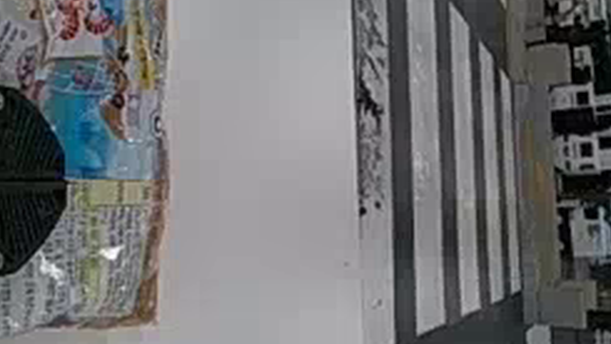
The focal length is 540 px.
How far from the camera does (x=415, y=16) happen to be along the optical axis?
330.7 centimetres

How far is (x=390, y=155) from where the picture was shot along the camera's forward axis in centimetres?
279.9

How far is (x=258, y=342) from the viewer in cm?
37.5

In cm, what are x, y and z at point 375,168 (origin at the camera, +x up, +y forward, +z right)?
(1.7, 260.8, 31.6)

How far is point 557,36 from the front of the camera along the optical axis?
6.749m

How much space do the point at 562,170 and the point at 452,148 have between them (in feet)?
17.670

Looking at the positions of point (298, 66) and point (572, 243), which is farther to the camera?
point (572, 243)

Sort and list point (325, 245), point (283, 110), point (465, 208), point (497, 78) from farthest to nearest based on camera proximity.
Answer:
point (497, 78) > point (465, 208) > point (325, 245) > point (283, 110)

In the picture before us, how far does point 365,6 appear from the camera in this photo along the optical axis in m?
2.629

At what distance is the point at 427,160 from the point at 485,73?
78.37 inches

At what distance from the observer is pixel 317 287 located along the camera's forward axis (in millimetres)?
457

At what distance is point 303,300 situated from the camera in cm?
43.3

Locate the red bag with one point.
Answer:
(108,243)

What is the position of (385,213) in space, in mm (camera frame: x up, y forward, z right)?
(-201, 2703, 375)

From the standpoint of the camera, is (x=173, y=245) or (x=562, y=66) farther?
(x=562, y=66)

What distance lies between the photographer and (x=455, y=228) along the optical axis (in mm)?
3776

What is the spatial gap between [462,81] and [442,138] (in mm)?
766

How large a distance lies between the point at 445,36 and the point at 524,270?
3236mm
